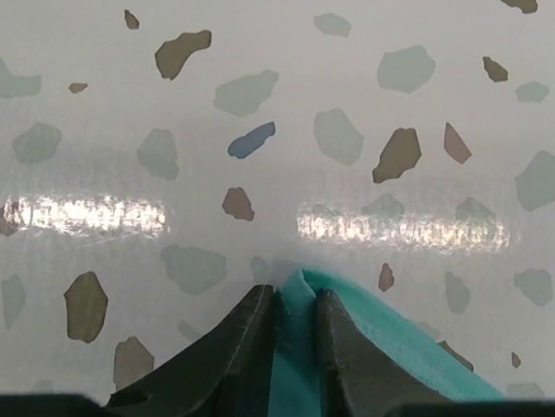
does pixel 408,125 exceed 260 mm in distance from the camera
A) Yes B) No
B)
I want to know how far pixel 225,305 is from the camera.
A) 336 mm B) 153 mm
B)
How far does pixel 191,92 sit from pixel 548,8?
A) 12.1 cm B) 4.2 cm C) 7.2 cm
A)
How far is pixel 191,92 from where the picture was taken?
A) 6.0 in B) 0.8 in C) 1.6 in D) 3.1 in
A)
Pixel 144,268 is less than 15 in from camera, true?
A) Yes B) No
A)
